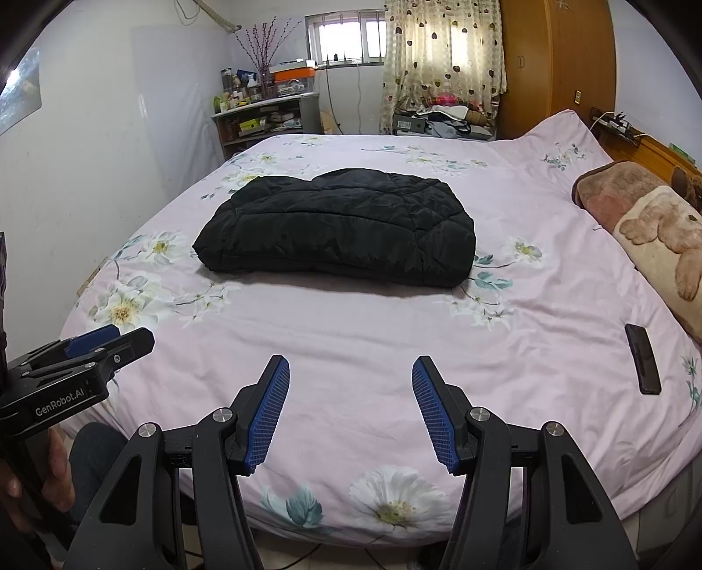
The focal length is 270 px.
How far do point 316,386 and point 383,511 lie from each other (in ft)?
0.571

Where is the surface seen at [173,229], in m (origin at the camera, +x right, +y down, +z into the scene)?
(-0.447, -0.164, 0.570)

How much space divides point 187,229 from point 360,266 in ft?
1.514

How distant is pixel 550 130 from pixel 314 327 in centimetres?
155.0

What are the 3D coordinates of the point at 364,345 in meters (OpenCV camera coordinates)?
(0.022, 0.069, 0.361)

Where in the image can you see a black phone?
[643, 365]

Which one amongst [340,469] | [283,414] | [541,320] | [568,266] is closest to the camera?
[340,469]

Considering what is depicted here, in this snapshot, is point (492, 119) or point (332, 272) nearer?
point (332, 272)

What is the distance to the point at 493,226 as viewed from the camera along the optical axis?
1.760 ft

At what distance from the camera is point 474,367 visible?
324mm

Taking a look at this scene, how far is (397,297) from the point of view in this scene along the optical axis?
422 millimetres

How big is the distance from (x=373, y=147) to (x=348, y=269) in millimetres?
822

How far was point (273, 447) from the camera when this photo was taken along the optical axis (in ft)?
0.899

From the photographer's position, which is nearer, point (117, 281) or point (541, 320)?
point (541, 320)

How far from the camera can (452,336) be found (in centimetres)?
36.4

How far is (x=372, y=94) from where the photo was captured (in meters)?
1.670

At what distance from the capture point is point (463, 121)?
143.2 cm

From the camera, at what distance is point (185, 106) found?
47.07 inches
